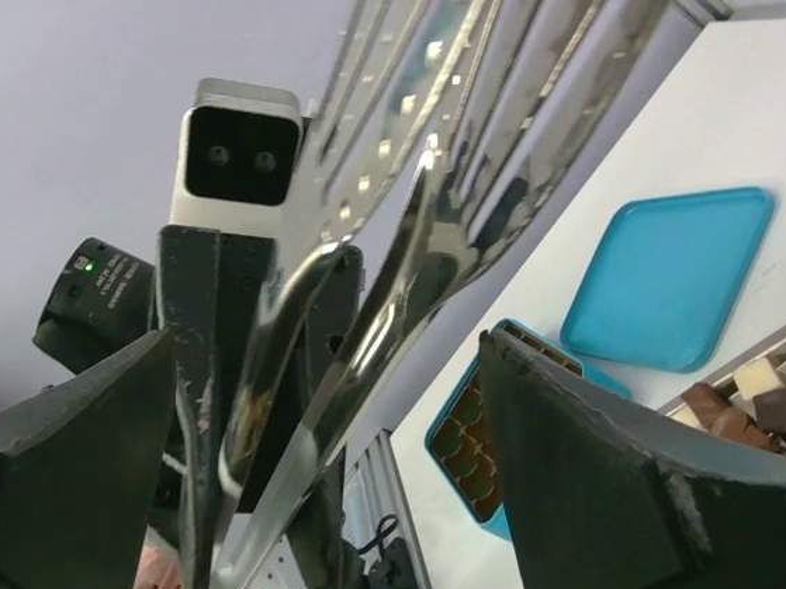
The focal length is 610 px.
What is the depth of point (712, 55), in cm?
70.7
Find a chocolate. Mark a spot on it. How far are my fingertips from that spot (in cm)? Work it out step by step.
Where the fingertips would meet: at (325, 340), depth ≈ 15.0 cm
Chocolate: at (779, 404), depth ≈ 41.9 cm
Ahead = object depth - fingertip depth = 41.9 - 15.0 = 26.9 cm
Right of the fingertips ≈ 31.3 cm
Down from the fingertips ≈ 7.5 cm
Straight-line distance = √(ahead² + right² + down²) = √(26.9² + 31.3² + 7.5²) = 41.9 cm
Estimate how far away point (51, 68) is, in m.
0.726
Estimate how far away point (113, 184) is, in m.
0.785
